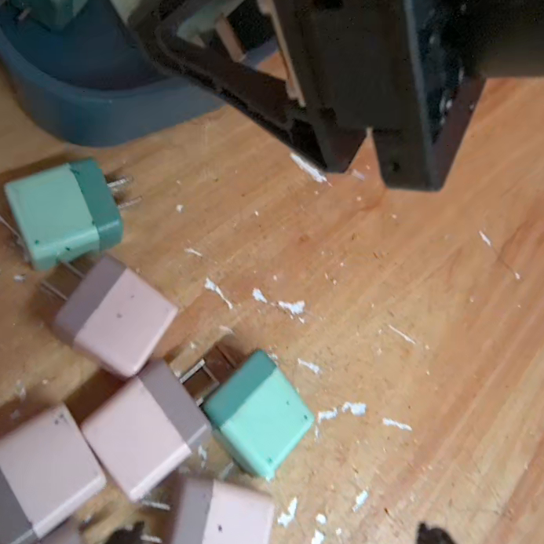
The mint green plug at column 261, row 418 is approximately 0.04 meters in width.
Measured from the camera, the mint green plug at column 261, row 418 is 0.25 meters away.
